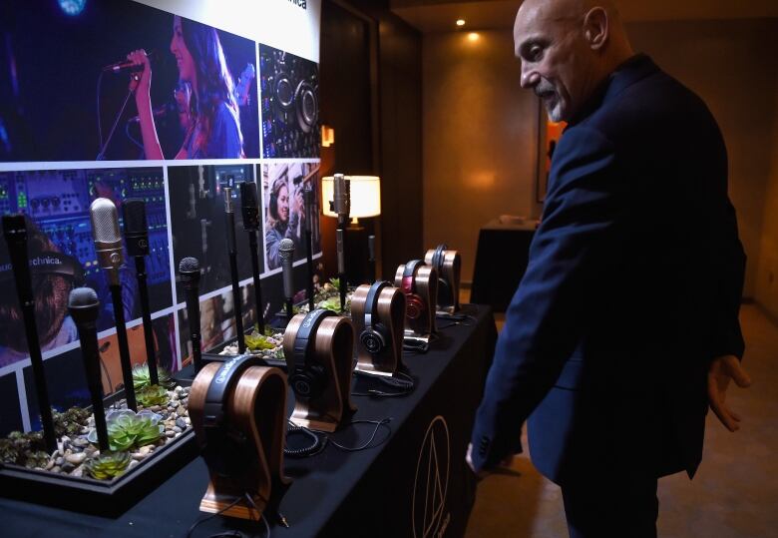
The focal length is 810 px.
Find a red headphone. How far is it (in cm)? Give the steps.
Location: (410, 290)
Opposite edges: (411, 260), (413, 318)
Apparent span = √((413 − 411)² + (318 − 260)²) = 58 px
Actual span ≈ 16.2 cm
Depth = focal length × actual span ÷ apparent span = 810 × 16.2 ÷ 58 = 226.2 cm
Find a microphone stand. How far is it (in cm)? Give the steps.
Location: (233, 269)
Opposite edges: (227, 187), (241, 352)
Apparent span = √((241 − 227)² + (352 − 187)²) = 166 px
Actual span ≈ 42.1 cm
Depth = focal length × actual span ÷ apparent span = 810 × 42.1 ÷ 166 = 205.4 cm
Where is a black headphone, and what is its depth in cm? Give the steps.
Location: (217, 425)
Opposite edges: (222, 474), (230, 358)
Apparent span = √((230 − 222)² + (474 − 358)²) = 116 px
Actual span ≈ 19.7 cm
Depth = focal length × actual span ÷ apparent span = 810 × 19.7 ÷ 116 = 137.6 cm
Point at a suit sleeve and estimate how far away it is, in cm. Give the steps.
Location: (553, 288)
Opposite edges: (490, 465), (606, 139)
Apparent span = √((606 − 490)² + (465 − 139)²) = 346 px
Actual span ≈ 57.3 cm
Depth = focal length × actual span ÷ apparent span = 810 × 57.3 ÷ 346 = 134.1 cm
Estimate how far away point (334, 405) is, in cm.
170.6
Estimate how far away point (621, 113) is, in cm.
133.7
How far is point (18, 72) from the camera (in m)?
1.722
